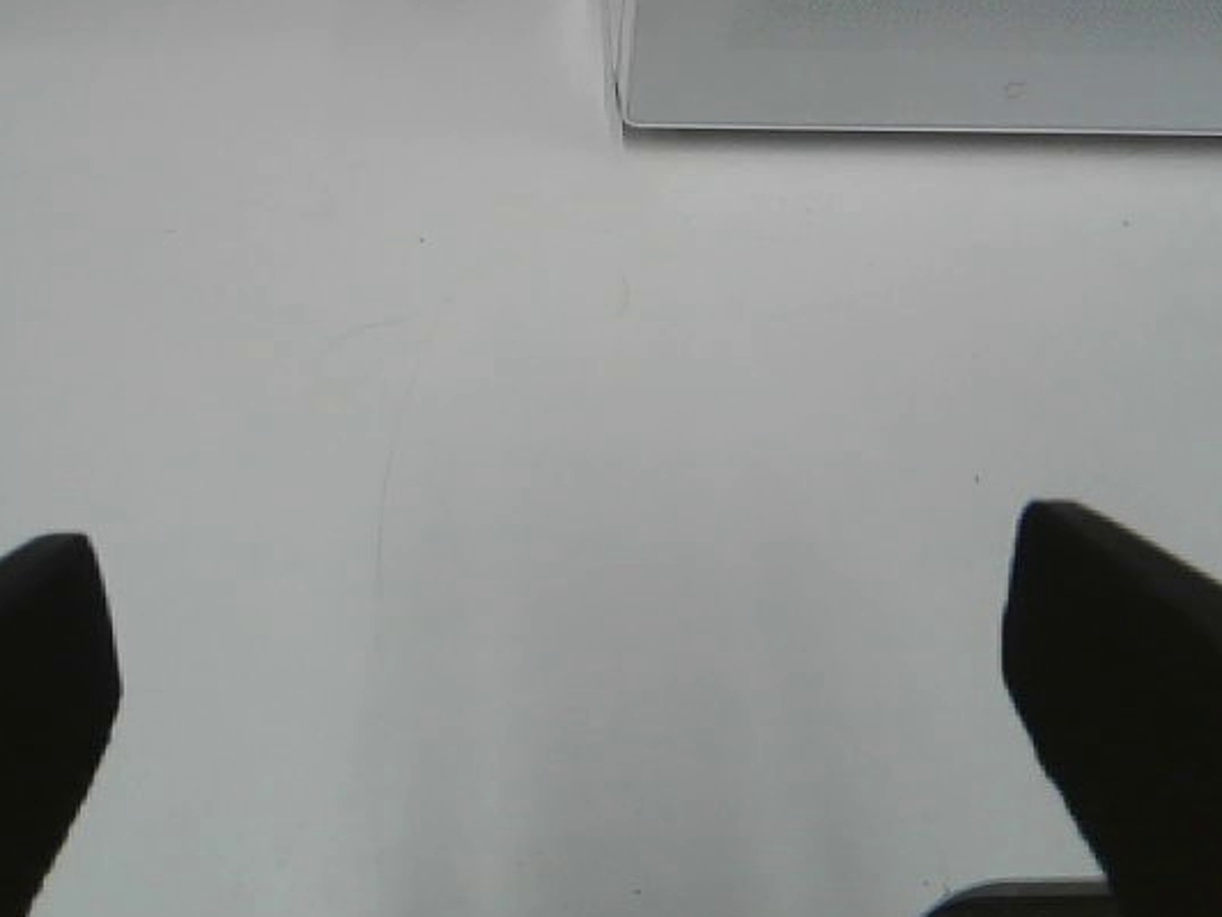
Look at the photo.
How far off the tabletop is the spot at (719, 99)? 3.0 centimetres.
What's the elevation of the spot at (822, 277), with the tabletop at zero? 0.0 centimetres.
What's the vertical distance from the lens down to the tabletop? 34.8 centimetres.
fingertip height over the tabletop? 23.5 centimetres.
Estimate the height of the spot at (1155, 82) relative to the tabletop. 3.8 centimetres.
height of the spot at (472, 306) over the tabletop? 0.0 centimetres.
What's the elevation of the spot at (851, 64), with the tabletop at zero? 4.7 centimetres.
